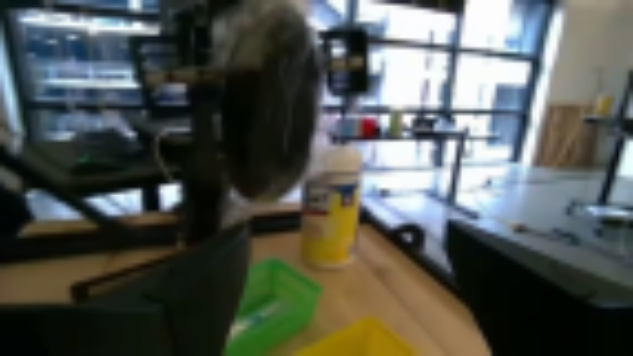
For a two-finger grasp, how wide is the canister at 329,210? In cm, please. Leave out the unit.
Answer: 10.0
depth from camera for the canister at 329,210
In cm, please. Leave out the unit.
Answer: 54.2
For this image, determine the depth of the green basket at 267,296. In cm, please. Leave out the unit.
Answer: 49.4
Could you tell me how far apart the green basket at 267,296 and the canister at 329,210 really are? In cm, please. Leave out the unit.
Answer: 16.8
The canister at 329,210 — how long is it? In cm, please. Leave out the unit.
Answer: 21.9
